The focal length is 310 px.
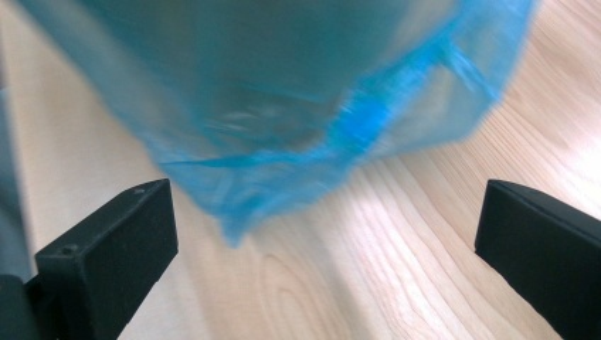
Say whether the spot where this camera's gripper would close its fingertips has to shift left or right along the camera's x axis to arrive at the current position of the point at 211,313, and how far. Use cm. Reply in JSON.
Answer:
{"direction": "left", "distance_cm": 5.8}

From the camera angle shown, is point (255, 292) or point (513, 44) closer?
point (255, 292)

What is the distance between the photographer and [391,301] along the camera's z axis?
175 millimetres

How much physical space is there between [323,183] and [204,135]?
9.2cm

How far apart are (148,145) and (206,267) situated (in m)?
0.097

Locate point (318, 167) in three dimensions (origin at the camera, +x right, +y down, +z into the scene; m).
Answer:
(0.013, -0.001, 0.209)

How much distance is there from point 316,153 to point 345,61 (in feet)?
0.284

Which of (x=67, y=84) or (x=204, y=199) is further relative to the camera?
(x=67, y=84)

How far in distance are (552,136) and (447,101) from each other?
7.6cm

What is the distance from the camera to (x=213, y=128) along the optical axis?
8.75 inches

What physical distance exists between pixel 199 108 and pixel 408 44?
0.581 feet

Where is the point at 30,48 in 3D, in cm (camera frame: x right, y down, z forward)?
(-22.2, -10.0, 25.3)

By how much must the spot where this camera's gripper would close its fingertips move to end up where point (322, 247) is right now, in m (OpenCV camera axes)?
(0.005, 0.041, 0.076)

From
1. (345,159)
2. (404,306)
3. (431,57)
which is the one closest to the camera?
(404,306)

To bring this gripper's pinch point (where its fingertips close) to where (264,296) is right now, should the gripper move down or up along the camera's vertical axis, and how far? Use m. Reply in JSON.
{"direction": "down", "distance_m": 0.066}

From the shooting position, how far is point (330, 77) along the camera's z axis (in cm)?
24.1

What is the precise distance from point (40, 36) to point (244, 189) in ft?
0.748

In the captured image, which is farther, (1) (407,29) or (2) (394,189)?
(1) (407,29)

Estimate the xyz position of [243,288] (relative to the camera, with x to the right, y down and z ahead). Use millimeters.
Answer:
(-33, 69, 178)

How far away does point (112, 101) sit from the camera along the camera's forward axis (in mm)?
232

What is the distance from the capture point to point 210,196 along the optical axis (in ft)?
0.661

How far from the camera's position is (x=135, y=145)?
0.711 ft

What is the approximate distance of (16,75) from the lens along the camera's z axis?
24.2 centimetres

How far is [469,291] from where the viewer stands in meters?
0.178

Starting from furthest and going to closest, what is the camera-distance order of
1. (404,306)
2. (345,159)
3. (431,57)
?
(431,57)
(345,159)
(404,306)

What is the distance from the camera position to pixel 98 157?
21.3 cm

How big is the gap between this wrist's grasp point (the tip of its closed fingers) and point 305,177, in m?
0.094
